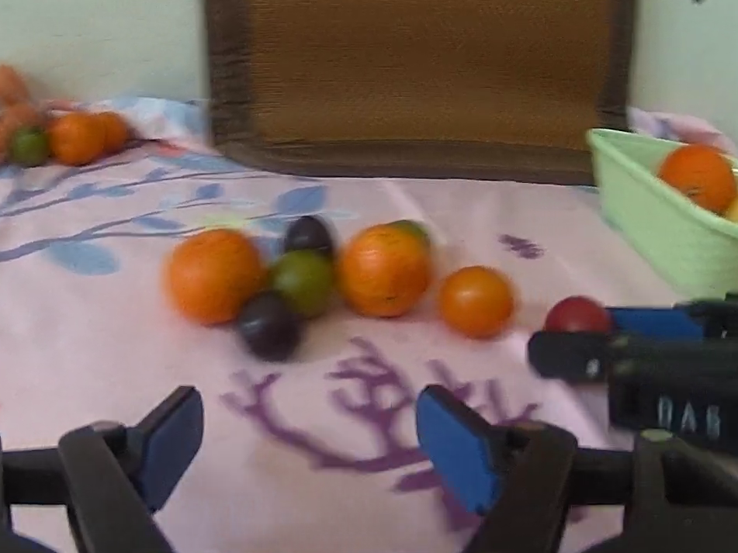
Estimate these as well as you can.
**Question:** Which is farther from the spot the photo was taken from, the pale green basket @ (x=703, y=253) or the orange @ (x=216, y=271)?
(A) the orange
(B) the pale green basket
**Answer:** B

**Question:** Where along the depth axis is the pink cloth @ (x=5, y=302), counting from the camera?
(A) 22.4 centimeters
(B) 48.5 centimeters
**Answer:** A

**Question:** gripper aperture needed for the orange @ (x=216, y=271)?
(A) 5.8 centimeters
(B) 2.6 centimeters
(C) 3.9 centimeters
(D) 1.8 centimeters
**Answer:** C

